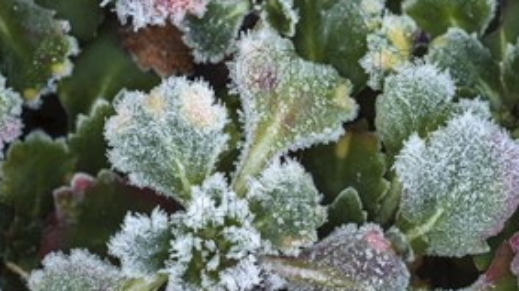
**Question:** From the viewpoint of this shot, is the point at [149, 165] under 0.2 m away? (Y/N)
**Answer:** N.

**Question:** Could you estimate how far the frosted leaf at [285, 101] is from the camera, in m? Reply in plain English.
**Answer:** 0.323 m or so.

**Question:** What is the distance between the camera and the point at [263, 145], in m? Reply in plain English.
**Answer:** Somewhere near 0.322 m.

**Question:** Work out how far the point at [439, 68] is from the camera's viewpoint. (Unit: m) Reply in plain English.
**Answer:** I'd estimate 0.331 m.

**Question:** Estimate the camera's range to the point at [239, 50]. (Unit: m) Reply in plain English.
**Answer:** About 0.327 m.

